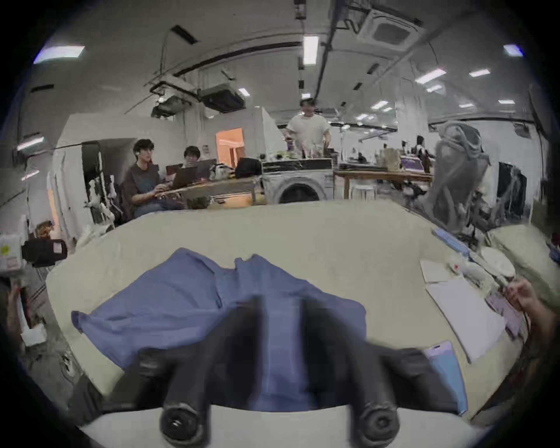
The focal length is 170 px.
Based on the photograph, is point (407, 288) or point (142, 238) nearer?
point (407, 288)

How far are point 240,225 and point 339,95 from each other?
29.358ft

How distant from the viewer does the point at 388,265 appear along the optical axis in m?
0.367

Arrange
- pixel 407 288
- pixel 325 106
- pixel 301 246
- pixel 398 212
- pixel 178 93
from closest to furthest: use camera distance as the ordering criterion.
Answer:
pixel 407 288, pixel 301 246, pixel 398 212, pixel 178 93, pixel 325 106

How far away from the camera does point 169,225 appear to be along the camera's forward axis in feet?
2.777

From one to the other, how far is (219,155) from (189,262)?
6.564 m

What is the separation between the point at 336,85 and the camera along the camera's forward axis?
5883 mm

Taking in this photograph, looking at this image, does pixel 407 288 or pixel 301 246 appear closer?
pixel 407 288

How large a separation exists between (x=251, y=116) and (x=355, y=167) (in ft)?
18.554

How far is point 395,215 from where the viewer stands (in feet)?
2.386

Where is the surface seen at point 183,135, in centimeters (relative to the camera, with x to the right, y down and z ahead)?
(-361.9, -335.8, 499.7)

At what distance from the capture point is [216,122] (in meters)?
5.377

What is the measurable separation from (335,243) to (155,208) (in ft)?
5.279

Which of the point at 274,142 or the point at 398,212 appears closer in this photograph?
the point at 398,212

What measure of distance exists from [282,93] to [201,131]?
422.8 cm

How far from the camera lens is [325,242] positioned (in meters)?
0.531

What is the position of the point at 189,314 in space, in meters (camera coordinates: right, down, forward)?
(-0.175, 0.175, 0.260)

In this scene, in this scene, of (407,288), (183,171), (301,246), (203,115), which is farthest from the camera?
(203,115)

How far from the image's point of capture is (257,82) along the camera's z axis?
5.806 metres

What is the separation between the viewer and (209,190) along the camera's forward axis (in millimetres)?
1299

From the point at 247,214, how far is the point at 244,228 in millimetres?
231

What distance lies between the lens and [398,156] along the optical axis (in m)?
1.137

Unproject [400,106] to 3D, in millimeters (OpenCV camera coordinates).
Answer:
(4432, -4345, 4013)
